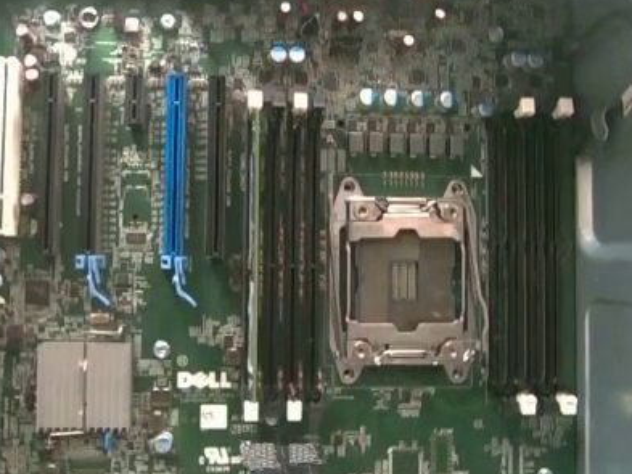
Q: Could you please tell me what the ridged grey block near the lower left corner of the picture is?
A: It is a finned heatsink.
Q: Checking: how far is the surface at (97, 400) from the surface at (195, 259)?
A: 83 mm.
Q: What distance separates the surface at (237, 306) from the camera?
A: 316 mm.
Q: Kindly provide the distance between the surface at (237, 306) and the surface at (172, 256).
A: 41 mm.
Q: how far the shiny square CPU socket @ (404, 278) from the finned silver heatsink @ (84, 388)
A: 166 mm.
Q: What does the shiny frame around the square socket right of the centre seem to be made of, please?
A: It seems to be made of metal.
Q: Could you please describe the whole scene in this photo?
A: The photo looks down on a green Dell computer motherboard. It has a square processor socket with long dark memory slots on both sides, and several expansion slots on the left, one of them bright blue. Part of a grey surface is visible along the right edge.
